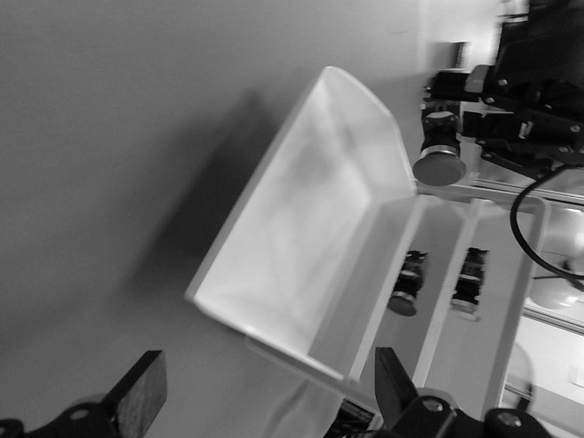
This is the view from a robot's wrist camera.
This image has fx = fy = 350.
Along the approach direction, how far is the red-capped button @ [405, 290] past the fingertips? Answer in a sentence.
Ignoring sideways offset, the red-capped button @ [405, 290] is ahead of the fingertips along the gripper's pointing direction by 254 millimetres.
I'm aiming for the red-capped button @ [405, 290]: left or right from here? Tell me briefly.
The red-capped button @ [405, 290] lies to the gripper's right.
